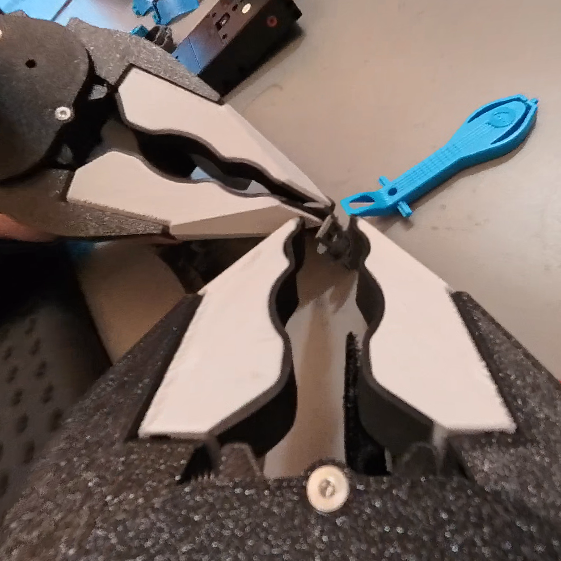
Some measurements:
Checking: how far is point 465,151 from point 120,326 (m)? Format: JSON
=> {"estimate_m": 0.235}
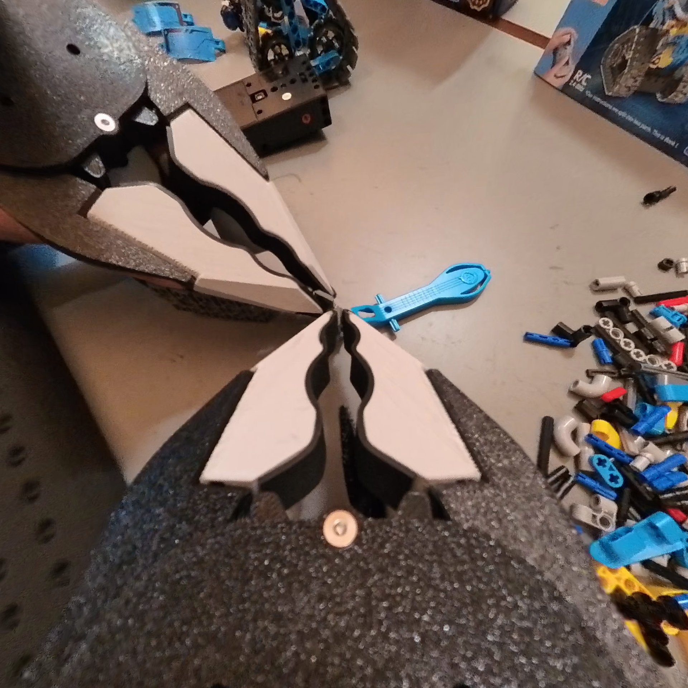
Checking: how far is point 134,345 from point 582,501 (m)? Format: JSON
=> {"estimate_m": 0.274}
